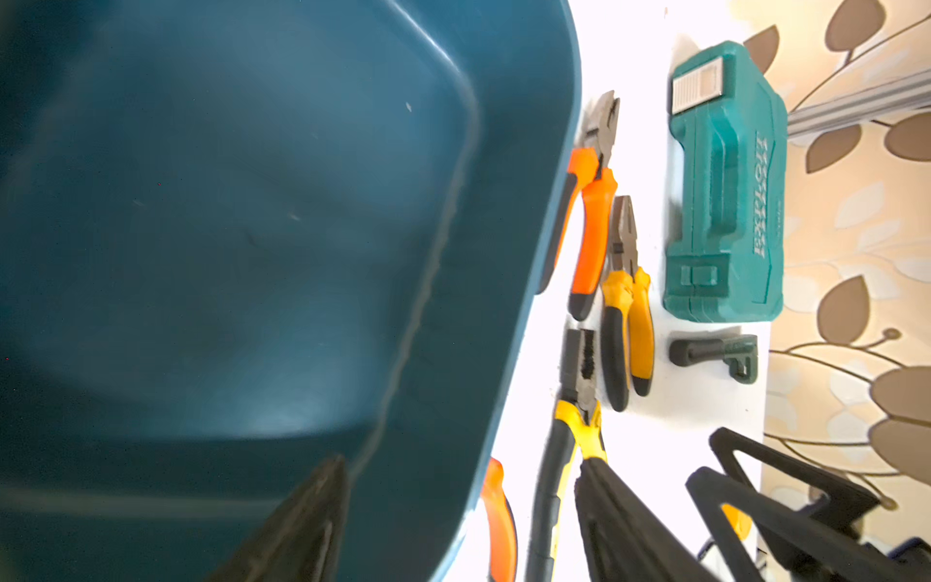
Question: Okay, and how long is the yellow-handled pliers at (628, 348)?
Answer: ~15.6 centimetres

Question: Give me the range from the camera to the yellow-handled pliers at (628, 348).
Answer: ~27.3 centimetres

